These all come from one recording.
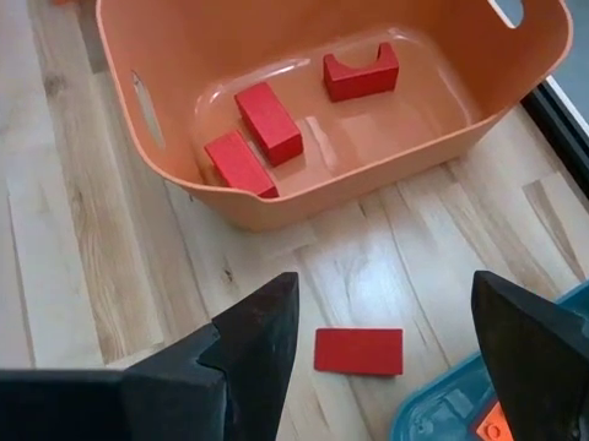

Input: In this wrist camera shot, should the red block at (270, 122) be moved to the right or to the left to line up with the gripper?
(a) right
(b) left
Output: a
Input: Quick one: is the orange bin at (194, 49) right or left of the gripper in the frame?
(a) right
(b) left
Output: b
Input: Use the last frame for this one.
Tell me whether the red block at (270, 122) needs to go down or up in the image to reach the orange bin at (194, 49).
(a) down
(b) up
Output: b
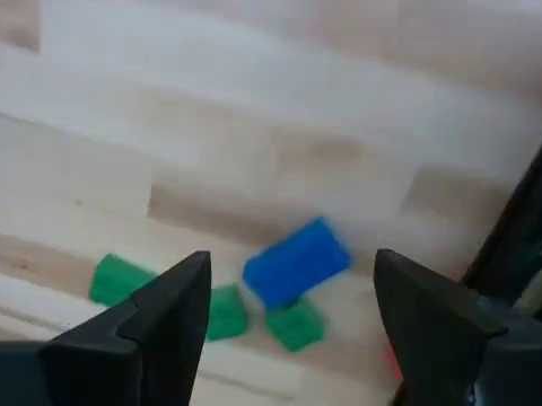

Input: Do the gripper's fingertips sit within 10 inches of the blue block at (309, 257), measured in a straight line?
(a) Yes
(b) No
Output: a
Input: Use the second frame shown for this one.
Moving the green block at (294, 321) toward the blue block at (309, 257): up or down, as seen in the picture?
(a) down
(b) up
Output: b
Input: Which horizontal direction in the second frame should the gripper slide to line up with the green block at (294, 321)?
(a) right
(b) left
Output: a
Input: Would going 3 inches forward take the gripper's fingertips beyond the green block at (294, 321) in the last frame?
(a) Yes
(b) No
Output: b
